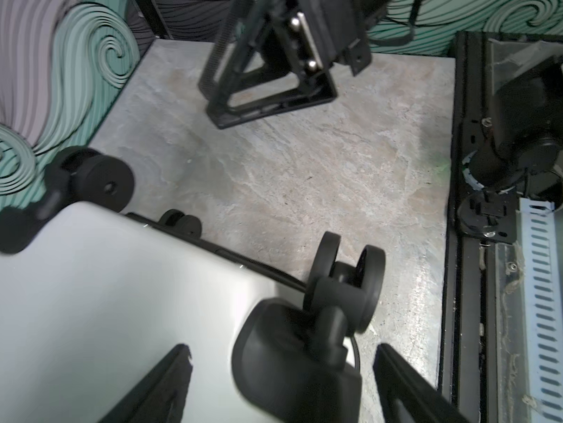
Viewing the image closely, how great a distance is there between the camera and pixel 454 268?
1.053ft

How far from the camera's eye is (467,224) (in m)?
0.32

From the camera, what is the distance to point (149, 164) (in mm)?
461

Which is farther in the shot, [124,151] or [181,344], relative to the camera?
[124,151]

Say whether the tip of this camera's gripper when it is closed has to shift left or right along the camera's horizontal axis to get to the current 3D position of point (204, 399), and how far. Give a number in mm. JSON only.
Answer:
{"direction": "left", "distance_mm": 43}

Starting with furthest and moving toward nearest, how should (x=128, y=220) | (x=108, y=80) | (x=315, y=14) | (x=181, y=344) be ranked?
(x=108, y=80) > (x=128, y=220) > (x=315, y=14) > (x=181, y=344)

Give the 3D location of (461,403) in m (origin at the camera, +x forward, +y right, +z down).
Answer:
(0.268, 0.208, 0.207)

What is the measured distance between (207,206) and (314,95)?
0.999 feet

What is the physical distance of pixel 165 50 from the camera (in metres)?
0.59

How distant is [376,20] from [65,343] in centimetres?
26.9

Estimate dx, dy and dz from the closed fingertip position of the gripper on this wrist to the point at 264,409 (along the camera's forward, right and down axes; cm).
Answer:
(2.6, -0.9, 4.4)

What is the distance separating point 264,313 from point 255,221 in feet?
0.81

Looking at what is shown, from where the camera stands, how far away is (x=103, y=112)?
559 millimetres

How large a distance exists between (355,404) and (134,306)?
142 mm

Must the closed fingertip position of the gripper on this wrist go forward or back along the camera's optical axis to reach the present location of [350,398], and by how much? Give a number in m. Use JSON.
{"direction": "forward", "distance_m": 0.025}

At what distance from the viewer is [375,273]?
14.6cm

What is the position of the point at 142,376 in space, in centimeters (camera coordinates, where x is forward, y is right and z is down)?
(13.8, -8.2, 9.1)

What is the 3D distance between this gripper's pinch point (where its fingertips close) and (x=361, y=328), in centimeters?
6.4

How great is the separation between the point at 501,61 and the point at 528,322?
0.42 metres

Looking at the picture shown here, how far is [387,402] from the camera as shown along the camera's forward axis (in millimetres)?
82

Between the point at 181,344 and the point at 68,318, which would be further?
the point at 68,318

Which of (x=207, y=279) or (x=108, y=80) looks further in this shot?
(x=108, y=80)

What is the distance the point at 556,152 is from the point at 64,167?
0.48 meters

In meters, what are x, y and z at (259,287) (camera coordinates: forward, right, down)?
(0.152, -0.014, 0.046)

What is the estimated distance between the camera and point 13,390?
145 millimetres

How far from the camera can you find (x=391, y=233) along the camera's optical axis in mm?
348

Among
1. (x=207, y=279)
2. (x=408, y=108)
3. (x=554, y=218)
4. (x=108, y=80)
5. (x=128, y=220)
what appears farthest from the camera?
(x=108, y=80)
